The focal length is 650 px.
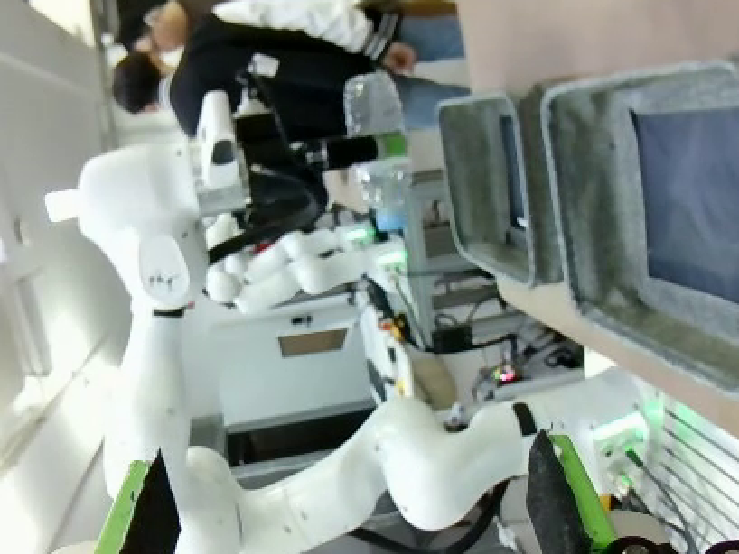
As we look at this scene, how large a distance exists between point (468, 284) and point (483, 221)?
1.631m

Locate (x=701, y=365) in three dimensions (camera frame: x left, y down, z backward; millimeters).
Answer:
(-248, 64, -449)

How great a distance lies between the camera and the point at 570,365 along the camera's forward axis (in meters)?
2.700

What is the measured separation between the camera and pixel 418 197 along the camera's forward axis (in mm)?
2302

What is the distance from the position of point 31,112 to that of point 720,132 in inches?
164.25

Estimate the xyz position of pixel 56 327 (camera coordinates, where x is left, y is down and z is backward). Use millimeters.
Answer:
(1800, 289, -3534)

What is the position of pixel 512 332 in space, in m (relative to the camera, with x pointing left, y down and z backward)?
(-0.557, 0.216, -2.538)

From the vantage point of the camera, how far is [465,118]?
3.057 feet

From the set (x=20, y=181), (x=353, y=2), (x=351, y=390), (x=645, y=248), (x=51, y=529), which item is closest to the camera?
(x=645, y=248)

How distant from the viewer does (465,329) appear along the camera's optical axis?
2464 mm

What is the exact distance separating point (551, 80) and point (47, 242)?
367.4cm

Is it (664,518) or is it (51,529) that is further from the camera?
(51,529)

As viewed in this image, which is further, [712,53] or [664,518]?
[664,518]

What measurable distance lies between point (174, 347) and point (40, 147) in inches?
147.72

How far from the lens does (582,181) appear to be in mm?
614

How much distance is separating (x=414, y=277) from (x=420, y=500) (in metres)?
1.492

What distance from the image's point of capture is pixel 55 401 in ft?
10.601

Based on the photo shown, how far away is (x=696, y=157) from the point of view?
0.501 metres

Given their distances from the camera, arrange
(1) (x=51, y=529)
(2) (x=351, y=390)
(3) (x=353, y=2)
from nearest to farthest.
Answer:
(3) (x=353, y=2) < (1) (x=51, y=529) < (2) (x=351, y=390)

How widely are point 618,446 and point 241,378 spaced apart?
4285 millimetres

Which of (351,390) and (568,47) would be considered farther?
(351,390)

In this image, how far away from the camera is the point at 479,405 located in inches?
104.78

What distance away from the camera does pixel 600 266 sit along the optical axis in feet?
2.060
